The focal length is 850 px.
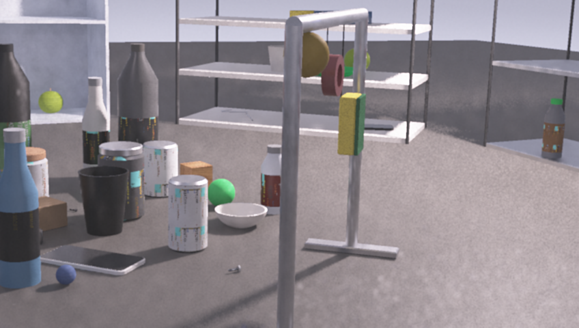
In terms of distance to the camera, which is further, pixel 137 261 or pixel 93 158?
pixel 93 158

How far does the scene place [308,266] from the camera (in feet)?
4.515

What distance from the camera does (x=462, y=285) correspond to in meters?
1.309

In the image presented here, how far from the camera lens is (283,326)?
1.030 m

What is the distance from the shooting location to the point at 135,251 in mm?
1430

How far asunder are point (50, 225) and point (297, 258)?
18.24 inches

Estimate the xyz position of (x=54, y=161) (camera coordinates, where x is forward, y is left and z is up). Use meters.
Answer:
(2.101, 0.583, 0.006)

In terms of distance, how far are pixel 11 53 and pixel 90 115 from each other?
22.7 cm

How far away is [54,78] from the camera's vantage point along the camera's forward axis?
112.53 inches

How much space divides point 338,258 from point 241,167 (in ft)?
2.375

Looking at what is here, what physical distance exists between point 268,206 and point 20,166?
0.578 metres

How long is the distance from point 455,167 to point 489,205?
1.225ft

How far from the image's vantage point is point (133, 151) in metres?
1.580

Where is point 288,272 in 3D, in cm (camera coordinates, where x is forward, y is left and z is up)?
(101.6, 0.1, -13.0)

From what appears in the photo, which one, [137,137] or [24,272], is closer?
[24,272]

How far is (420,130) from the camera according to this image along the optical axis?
2.682m

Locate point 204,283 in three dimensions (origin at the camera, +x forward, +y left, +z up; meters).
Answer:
(1.288, 0.129, -0.181)

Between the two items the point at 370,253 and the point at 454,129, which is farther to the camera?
the point at 454,129

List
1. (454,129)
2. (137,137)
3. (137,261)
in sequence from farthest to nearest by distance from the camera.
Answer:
(454,129) > (137,137) > (137,261)

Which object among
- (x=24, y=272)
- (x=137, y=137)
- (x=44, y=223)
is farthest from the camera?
(x=137, y=137)

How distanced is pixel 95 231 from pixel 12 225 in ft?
0.944

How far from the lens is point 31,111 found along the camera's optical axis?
9.245ft

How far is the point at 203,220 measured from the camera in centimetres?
142.6
